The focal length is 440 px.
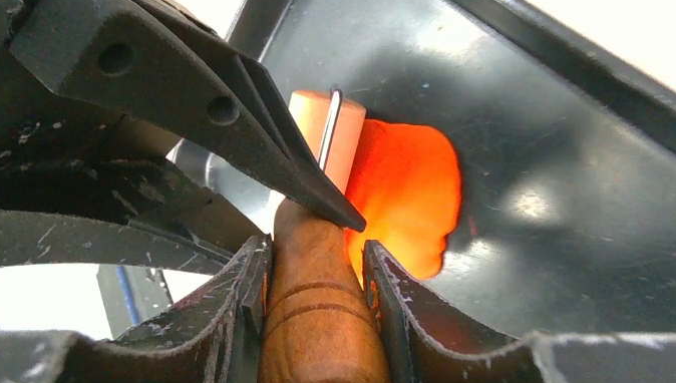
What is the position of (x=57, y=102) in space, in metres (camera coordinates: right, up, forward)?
(-0.067, 0.021, 0.102)

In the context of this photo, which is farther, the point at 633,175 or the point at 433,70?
the point at 433,70

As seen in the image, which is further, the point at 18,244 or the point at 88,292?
the point at 88,292

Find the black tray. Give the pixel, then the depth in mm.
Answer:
[569,197], 181 mm

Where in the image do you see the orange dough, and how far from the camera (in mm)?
(404, 197), 228 mm

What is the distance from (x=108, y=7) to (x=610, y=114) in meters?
0.18

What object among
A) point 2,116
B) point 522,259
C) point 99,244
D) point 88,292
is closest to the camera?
point 2,116

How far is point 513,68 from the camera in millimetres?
195

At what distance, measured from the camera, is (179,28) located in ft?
0.37

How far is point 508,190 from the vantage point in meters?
0.20

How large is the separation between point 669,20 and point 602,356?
18.0 cm

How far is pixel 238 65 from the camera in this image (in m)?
0.15

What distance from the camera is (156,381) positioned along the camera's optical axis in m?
0.05

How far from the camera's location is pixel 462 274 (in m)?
0.21

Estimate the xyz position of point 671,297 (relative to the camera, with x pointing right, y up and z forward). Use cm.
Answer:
(12.3, -3.9, 16.0)

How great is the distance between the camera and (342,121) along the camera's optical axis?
0.19 metres

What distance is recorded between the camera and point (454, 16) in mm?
213

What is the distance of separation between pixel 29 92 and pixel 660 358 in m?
0.12

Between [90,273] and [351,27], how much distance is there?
1.353 feet
